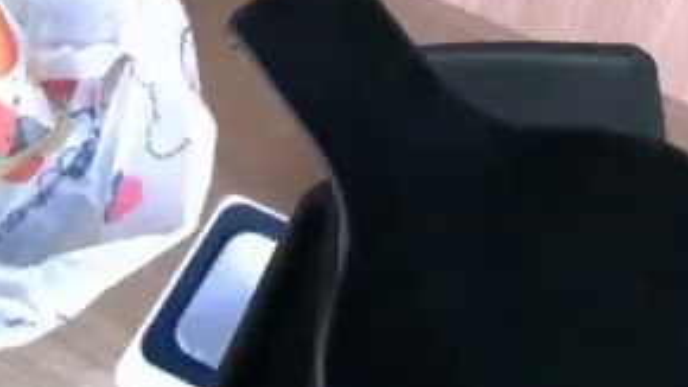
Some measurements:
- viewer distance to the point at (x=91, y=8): 45.3 cm
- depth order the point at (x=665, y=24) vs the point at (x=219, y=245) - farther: the point at (x=665, y=24)
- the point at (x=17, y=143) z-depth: 46.6 cm
